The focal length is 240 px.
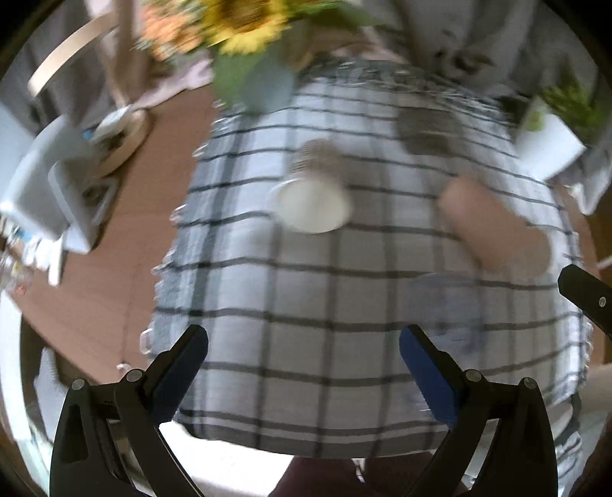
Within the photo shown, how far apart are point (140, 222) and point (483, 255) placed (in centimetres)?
44.0

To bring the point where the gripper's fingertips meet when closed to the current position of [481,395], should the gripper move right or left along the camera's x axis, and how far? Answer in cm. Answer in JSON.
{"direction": "right", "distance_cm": 5.9}

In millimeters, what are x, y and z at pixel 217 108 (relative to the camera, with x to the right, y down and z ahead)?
(-162, -285, 357)

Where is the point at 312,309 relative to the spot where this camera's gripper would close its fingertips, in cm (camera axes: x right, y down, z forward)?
(0.9, 1.3, 9.4)

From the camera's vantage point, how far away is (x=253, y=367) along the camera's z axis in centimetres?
20.6

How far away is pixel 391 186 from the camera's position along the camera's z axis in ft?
0.890

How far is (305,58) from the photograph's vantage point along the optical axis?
258 millimetres

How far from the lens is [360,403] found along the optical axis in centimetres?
19.0

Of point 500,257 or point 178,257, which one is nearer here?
point 500,257

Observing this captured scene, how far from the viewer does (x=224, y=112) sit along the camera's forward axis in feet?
1.114

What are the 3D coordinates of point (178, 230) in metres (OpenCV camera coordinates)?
(-0.154, -0.036, 0.261)

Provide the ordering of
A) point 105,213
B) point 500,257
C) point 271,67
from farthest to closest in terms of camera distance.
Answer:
point 105,213 → point 271,67 → point 500,257

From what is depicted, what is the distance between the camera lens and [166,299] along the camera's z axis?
0.232 meters

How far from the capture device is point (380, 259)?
23.9 centimetres

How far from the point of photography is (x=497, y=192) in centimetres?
27.0

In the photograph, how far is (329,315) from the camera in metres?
0.221

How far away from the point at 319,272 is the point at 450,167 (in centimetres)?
26.1

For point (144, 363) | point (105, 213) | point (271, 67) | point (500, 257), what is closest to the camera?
point (500, 257)

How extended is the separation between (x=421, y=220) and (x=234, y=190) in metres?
0.232

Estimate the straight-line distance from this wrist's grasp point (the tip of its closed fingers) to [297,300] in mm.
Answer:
98

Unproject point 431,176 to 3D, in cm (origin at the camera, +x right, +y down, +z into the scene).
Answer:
(17.8, -11.5, 27.8)

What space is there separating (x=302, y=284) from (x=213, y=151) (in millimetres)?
237

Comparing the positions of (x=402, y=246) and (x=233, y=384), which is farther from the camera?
(x=402, y=246)

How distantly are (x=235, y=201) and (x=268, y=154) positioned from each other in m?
0.085

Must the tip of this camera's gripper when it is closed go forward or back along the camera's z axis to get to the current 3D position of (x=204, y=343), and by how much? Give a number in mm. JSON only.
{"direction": "back", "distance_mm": 31}

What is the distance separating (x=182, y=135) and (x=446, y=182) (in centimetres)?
43.4
